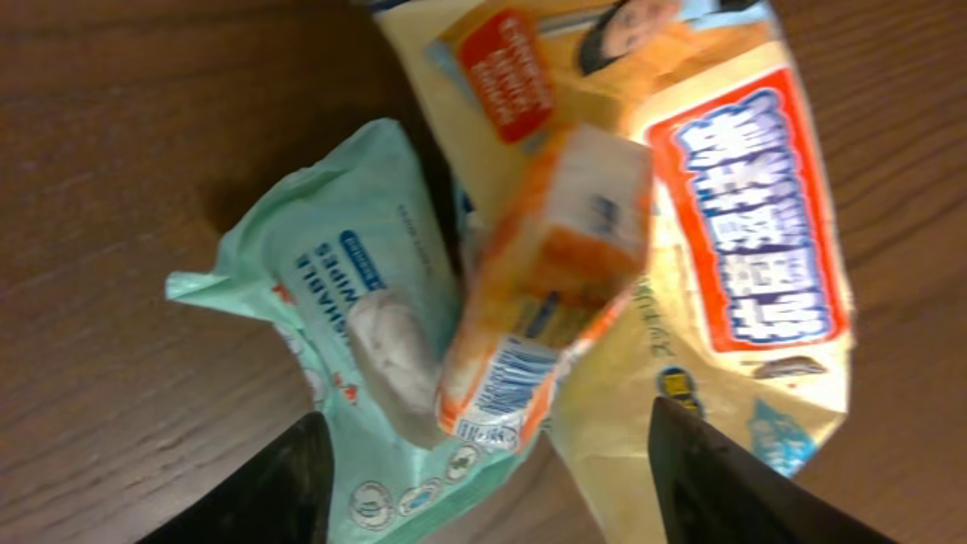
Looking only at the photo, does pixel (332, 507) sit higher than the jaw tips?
No
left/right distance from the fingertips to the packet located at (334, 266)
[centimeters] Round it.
Left: 4 centimeters
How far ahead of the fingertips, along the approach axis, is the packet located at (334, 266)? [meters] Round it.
Around 0.04 meters
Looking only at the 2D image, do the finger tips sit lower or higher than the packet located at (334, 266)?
Lower
